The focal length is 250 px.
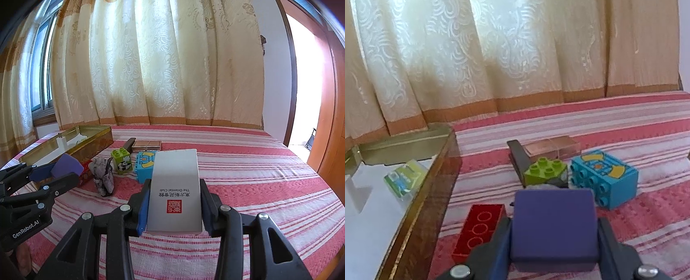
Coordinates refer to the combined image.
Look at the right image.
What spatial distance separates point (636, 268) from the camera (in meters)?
0.071

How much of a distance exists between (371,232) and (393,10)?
1.469 feet

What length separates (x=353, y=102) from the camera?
0.453 metres

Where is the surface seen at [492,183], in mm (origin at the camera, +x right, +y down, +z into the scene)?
(-30, 51, 296)

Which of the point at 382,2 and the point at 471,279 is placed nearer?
the point at 471,279

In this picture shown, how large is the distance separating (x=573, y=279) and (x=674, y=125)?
1.148 feet

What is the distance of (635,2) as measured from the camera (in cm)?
47.2

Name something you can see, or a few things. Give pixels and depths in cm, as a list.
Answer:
- open gold tin (430,209): 21.5 cm
- red brick (478,232): 19.6 cm
- striped bed cover (663,250): 15.9 cm
- purple block (554,230): 10.3 cm
- blue brick (604,178): 21.6 cm
- flat copper-coloured box (551,148): 32.3 cm

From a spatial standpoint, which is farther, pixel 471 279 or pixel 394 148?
pixel 394 148

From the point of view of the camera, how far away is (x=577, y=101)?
0.573 meters

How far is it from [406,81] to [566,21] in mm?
356

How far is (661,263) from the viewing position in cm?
14.8

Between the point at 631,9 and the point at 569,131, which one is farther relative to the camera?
the point at 631,9

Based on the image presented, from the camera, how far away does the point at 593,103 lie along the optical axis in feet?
1.748

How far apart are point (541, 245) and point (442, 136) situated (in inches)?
11.11

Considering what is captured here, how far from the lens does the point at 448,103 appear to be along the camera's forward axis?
1.681ft

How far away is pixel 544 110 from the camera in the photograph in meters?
0.526

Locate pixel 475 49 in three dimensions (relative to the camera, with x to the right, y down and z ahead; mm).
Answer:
(-87, -178, 469)
